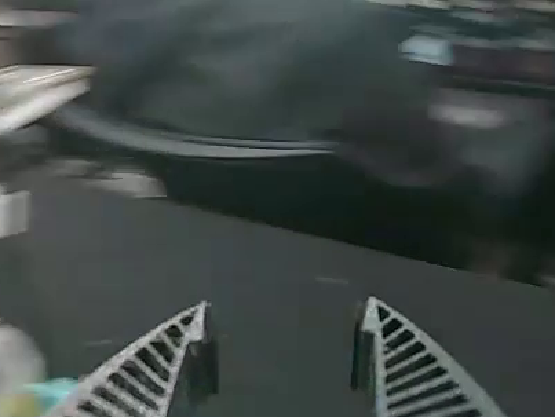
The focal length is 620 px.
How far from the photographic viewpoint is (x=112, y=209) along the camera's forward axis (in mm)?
613

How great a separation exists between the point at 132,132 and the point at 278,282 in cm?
25.2

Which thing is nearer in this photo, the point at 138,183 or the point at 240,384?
the point at 240,384

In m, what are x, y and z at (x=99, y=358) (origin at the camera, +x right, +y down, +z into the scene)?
(-0.128, 0.108, 0.446)

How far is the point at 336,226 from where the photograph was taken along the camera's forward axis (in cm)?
59.2

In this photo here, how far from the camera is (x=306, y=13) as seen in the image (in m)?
0.567

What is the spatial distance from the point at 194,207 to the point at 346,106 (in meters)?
0.173

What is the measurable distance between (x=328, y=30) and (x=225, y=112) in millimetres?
122

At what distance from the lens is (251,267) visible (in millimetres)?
507

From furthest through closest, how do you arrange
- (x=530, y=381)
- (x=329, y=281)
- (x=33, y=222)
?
1. (x=33, y=222)
2. (x=329, y=281)
3. (x=530, y=381)

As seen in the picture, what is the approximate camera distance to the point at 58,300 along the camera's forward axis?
506 millimetres

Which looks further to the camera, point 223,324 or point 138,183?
point 138,183

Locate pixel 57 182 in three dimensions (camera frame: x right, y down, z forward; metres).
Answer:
(-0.241, -0.029, 0.680)

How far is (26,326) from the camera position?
1.594 ft

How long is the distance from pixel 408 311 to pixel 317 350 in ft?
0.235

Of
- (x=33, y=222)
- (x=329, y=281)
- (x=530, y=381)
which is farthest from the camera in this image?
(x=33, y=222)

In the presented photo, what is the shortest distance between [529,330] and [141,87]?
0.431m

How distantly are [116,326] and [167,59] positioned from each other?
0.920 feet

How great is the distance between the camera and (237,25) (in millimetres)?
587

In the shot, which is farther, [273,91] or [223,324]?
[273,91]

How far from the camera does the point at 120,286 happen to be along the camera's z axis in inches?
20.11

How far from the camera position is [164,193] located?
634 mm

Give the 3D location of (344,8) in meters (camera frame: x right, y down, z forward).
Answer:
(0.060, -0.179, 0.561)
